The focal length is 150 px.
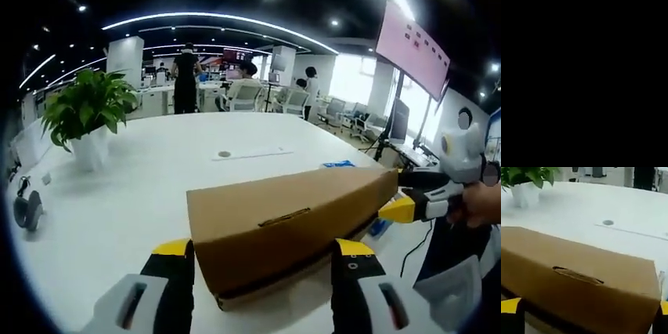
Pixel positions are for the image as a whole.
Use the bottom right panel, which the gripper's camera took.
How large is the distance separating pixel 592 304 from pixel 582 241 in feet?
1.157

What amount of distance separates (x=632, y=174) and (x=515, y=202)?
3.033m

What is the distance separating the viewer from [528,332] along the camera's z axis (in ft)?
0.723

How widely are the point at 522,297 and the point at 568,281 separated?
0.159 feet

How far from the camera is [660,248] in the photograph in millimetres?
395

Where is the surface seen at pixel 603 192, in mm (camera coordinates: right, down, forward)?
(117, -351, 854)

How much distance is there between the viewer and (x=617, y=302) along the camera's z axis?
84 mm

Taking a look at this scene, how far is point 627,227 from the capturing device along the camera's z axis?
50.0 centimetres

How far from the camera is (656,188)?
264.7 centimetres

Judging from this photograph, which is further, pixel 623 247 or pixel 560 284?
pixel 623 247

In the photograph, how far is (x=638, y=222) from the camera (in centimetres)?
52.7

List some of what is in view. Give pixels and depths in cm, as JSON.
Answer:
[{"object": "shoe box", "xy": [565, 281], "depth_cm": 9.6}]

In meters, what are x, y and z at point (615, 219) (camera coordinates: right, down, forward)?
(0.115, -0.113, 0.546)

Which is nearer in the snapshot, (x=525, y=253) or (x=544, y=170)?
(x=525, y=253)

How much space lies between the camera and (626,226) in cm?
50.4

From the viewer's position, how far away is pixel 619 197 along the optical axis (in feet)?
2.515

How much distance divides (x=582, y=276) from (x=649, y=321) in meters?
0.052
